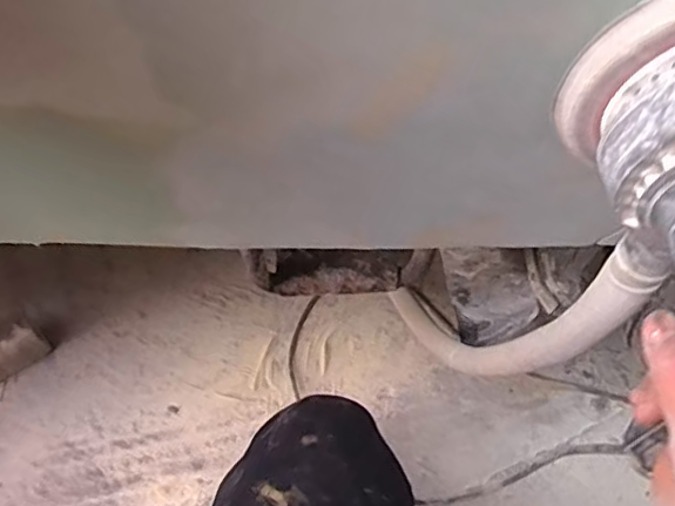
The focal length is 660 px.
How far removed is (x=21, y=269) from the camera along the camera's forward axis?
128.9cm

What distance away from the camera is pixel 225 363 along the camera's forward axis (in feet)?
3.50

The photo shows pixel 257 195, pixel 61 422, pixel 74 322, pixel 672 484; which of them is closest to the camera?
pixel 672 484

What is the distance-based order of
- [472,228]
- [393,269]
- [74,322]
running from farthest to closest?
[74,322] → [393,269] → [472,228]

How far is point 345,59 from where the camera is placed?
0.30 m

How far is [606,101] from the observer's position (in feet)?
1.03

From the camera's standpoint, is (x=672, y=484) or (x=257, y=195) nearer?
(x=672, y=484)

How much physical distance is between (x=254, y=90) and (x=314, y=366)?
778 mm

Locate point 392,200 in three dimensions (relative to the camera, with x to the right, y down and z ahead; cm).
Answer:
(3.7, -3.6, 44.5)

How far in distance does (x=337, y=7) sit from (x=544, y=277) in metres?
0.52

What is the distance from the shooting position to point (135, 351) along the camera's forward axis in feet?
3.57

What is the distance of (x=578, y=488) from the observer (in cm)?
92.5

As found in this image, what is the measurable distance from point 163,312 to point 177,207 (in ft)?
2.35

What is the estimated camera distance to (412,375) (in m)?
1.04

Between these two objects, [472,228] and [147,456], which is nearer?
[472,228]

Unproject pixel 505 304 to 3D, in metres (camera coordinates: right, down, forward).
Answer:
(0.210, 0.065, 0.823)

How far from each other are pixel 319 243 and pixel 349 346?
58.4 cm

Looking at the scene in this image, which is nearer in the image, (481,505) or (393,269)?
(393,269)

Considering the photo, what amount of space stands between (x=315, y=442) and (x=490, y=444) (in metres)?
0.36

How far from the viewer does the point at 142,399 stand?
1.05 meters

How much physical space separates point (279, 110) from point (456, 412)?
0.77 metres

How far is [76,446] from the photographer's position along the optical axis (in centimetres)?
100.3

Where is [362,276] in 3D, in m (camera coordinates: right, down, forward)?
(0.027, 0.025, 0.707)
